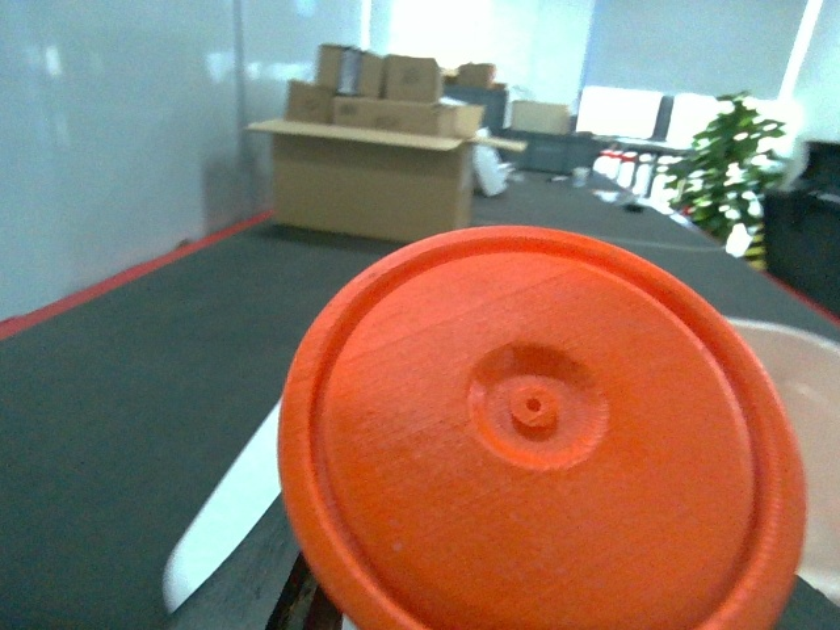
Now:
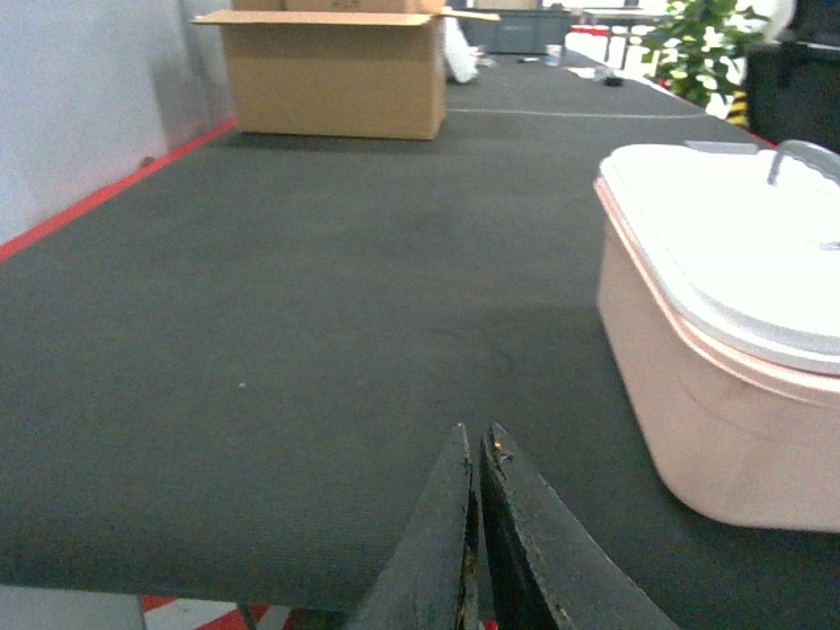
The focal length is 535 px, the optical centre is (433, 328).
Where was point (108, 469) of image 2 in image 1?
[70, 557]
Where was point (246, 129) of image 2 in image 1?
[280, 222]
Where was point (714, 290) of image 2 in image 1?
hidden
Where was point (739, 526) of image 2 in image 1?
out of view
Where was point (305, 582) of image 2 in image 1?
out of view
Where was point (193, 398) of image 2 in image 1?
[171, 490]
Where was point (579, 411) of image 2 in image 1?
hidden
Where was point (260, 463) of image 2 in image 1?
hidden
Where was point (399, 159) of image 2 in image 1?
hidden
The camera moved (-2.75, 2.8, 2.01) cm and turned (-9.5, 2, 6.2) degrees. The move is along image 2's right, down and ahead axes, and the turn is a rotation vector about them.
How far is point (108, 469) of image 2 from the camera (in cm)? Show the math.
Same point in image 1: (70, 557)
Lens distortion: small
With the camera's turn undone = (70, 557) rotated by (9.5, -2, -6.2) degrees = (87, 499)
Parallax in y = 499 - 469 = 30 px
Pixels from centre = 499 - 328 = 171 px
Depth = (focal length × move down - pixels from centre × move ahead) / parallax = (535 × 2.8 - 171 × 2.01) / 30 = (1498 - 343.71) / 30 = 1154.29 / 30 = 38.5 cm
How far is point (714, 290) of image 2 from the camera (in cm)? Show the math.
Same point in image 1: hidden, so can't triangulate
Depth by eye ≈ 27.8 cm
